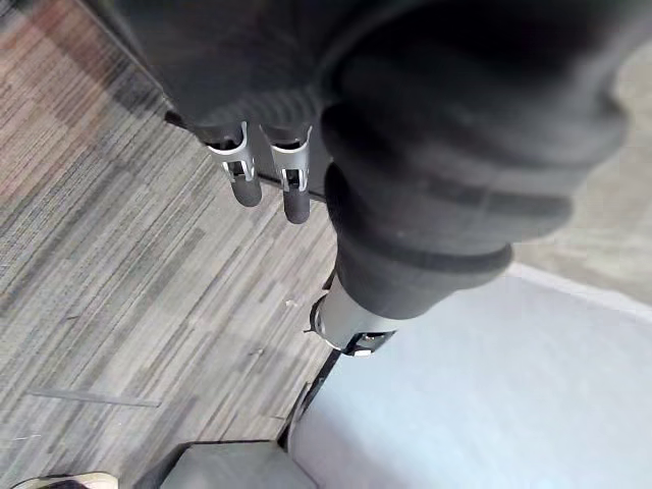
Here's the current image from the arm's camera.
Which has the lower depth value, the point at (238, 267) or the pale wall seen at (458, 396)?
point at (238, 267)

Tell me how far into the scene the point at (386, 265) sits, measured from the camera. (in m)
0.088

Check whether the point at (116, 346) lies at a greater depth than the point at (61, 200).
Yep

Tell me: the point at (288, 285) or the point at (619, 247), which is nearer the camera?
point at (619, 247)

What is the direct line distance between the pale wall seen at (458, 396) and the point at (497, 358), in m?
0.214

How far back from the lens is the point at (497, 358), in m?
1.212

Calculate the distance from the point at (116, 346) to the point at (288, 285). (in m)
0.486

The point at (61, 200) to the point at (386, 265), how far, in m?
0.658

